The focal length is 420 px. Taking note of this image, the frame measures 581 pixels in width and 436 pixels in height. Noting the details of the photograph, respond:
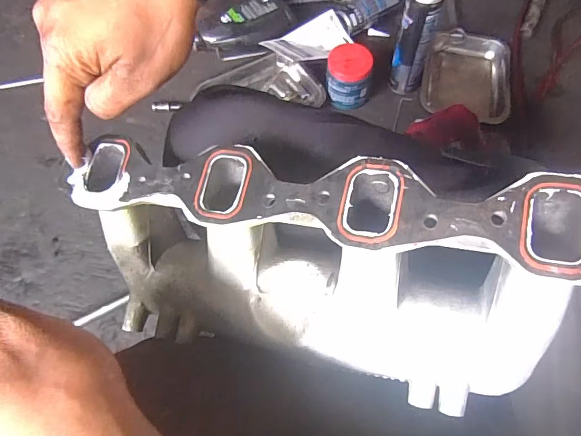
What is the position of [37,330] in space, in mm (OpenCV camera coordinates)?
(-126, 56, 221)

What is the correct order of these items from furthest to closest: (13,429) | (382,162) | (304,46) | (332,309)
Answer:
(304,46), (332,309), (382,162), (13,429)

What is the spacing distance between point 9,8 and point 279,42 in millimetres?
687

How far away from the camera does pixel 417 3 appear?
0.712 meters

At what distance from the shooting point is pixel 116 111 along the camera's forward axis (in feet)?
0.973

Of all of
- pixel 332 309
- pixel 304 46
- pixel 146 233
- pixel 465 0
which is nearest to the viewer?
pixel 332 309

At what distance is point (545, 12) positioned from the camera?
98.1 centimetres

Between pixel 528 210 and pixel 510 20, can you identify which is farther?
pixel 510 20

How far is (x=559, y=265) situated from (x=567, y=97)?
2.886 ft

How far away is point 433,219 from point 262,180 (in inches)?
4.57

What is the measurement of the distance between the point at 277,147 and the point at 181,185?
0.261 ft

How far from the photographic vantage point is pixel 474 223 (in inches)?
9.11

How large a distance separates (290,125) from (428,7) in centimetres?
52.7

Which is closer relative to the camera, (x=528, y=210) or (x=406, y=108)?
(x=528, y=210)

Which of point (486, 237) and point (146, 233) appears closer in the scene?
point (486, 237)

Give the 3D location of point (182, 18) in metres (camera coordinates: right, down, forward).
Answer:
(-0.069, -0.129, 0.276)

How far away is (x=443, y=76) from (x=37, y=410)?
96.1 cm

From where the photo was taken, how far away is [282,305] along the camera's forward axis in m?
0.308

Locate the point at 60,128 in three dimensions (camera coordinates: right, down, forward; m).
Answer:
(-0.159, -0.062, 0.305)

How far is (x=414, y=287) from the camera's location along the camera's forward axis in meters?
0.288

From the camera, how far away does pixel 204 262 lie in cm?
33.4

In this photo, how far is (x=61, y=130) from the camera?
30.6cm

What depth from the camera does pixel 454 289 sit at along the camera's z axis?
0.283 meters
